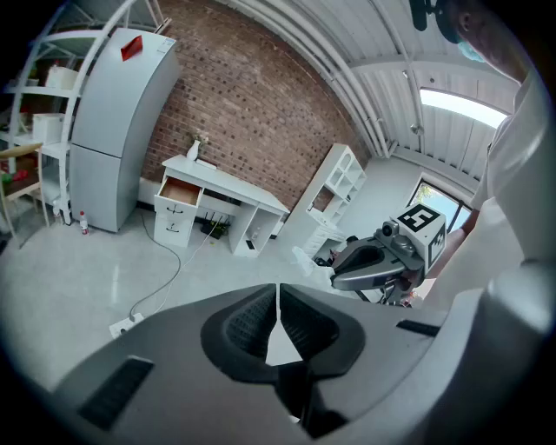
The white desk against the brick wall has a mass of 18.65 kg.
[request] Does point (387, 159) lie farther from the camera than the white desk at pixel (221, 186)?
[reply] yes
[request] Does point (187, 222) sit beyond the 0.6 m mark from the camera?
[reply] yes
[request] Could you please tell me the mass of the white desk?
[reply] The white desk has a mass of 18.65 kg.
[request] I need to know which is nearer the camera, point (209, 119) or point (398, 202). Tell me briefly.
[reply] Looks like point (209, 119).
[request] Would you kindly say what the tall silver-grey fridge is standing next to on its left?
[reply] The fridge is standing next to a white shelving unit.
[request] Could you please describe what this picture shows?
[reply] A wide-angle view over a dark gripper shows a room with a brick wall, a fridge, white shelves, a white desk, and another robotic gripper with a black-and-white marker on the right.
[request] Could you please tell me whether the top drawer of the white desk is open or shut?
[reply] Pulled open
